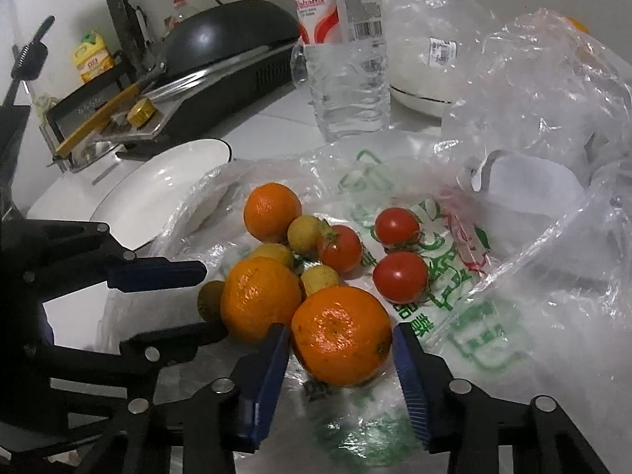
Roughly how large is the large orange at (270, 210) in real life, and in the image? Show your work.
Physical size ~ 3.7 cm
Opposite edges: (254, 236), (286, 187)
Size in the image = sqrt((286 - 254)**2 + (236 - 187)**2) = 59 px
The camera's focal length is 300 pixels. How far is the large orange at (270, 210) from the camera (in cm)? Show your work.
Depth = focal length * physical size / size in the image = 300 * 3.7 / 59 = 18.8 cm
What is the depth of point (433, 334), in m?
0.142
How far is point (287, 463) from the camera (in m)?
0.109
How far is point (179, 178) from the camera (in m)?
0.285
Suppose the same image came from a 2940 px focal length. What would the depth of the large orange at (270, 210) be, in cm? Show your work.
Depth = focal length * physical size / size in the image = 2940 * 3.7 / 59 = 184.4 cm
